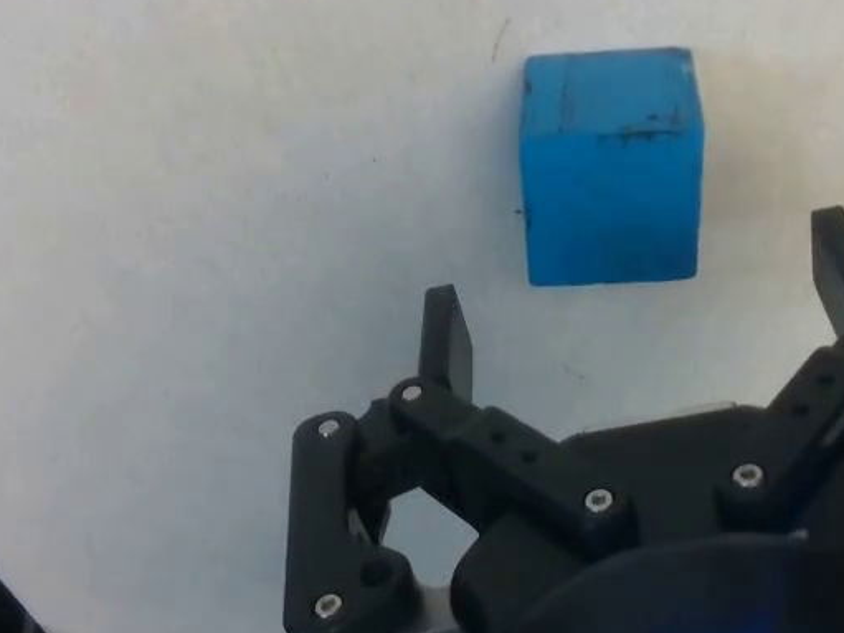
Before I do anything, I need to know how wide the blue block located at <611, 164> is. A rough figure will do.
0.05 metres

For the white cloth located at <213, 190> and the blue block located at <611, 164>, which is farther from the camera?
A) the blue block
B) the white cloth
B) the white cloth

